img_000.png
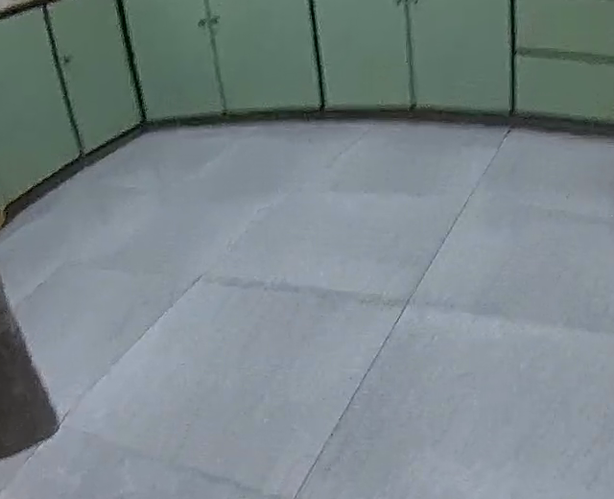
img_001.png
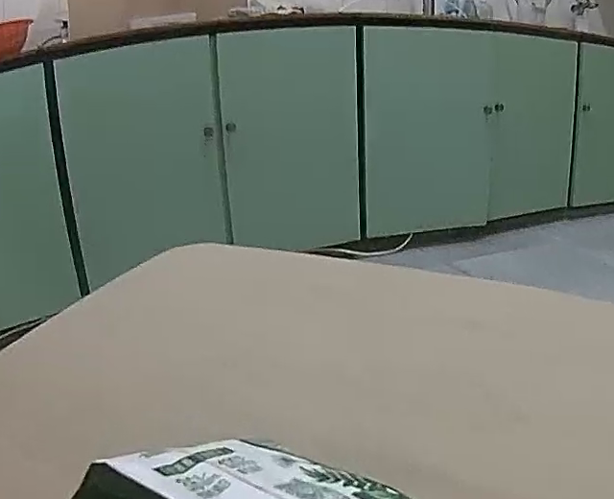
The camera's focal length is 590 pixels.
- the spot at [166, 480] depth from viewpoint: 5.3 in
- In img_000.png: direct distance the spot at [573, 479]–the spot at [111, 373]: 32.6 in
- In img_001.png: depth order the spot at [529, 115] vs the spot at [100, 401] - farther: The spot at [529, 115]
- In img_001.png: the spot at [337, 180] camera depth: 70.0 in
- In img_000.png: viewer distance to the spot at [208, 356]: 41.4 in
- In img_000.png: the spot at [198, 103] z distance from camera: 98.4 in
